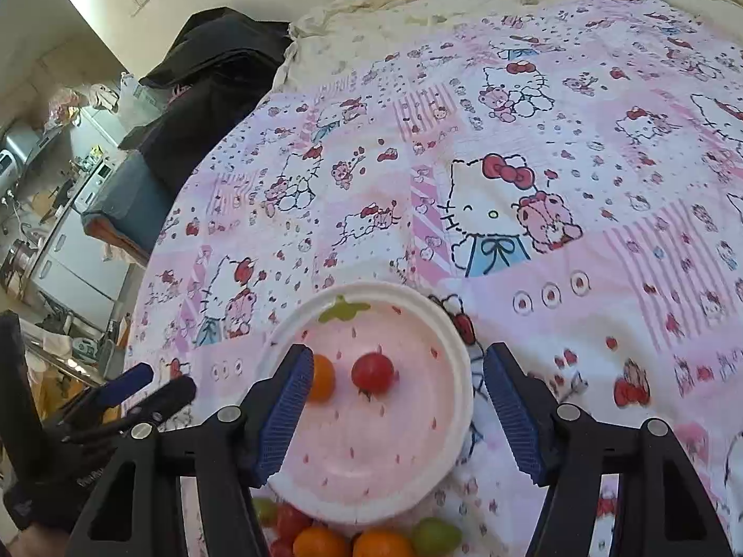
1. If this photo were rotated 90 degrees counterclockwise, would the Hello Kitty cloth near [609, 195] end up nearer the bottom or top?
top
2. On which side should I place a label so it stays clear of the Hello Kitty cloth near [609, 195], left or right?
left
